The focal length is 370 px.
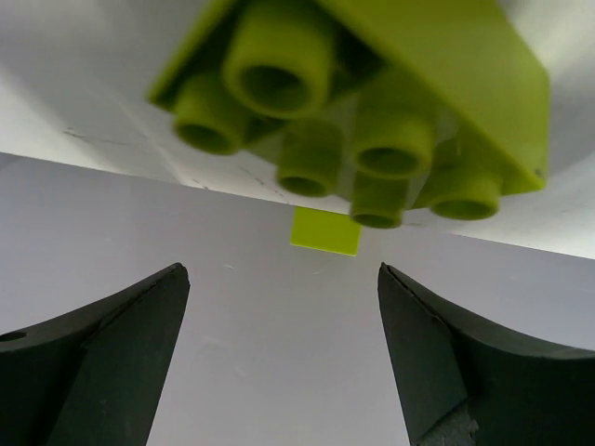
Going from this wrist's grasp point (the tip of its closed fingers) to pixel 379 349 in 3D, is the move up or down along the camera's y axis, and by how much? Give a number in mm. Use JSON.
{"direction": "down", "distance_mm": 43}

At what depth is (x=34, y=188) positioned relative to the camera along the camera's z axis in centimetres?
21.5

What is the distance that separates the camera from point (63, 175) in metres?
0.214

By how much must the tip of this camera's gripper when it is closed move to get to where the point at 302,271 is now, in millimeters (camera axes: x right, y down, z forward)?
(9, 6, 41)

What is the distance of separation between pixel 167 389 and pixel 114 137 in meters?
0.133

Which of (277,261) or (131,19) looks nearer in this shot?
(131,19)

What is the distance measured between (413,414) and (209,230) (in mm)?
136

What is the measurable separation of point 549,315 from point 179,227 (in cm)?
19.4

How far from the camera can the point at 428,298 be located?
0.104 metres

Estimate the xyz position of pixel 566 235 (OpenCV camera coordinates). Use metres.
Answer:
(0.087, 0.002, 0.117)

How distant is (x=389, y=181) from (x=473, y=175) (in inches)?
0.58

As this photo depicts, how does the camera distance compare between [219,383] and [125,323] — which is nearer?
[125,323]

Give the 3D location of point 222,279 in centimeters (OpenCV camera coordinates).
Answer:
(-4.0, 2.7, 19.3)

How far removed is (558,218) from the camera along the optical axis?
0.350 ft

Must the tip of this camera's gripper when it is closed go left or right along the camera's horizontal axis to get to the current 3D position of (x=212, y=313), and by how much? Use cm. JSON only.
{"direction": "left", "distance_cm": 3.8}

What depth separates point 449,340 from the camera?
0.079 metres

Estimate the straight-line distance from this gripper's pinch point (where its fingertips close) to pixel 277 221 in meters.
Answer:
0.051

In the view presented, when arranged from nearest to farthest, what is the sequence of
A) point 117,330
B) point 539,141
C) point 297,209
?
point 539,141 < point 117,330 < point 297,209

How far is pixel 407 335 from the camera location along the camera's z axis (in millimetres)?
108

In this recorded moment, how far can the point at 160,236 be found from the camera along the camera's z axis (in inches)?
7.91

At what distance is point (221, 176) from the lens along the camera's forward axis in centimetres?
12.7

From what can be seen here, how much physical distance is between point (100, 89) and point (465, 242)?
0.556 ft

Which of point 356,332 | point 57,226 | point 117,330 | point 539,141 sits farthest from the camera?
point 57,226

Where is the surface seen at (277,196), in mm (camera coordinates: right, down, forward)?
(-8, -12, 136)

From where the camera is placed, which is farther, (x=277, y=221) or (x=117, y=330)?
(x=277, y=221)

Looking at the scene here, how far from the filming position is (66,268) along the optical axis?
20.3 cm

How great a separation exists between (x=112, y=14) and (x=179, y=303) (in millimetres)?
100
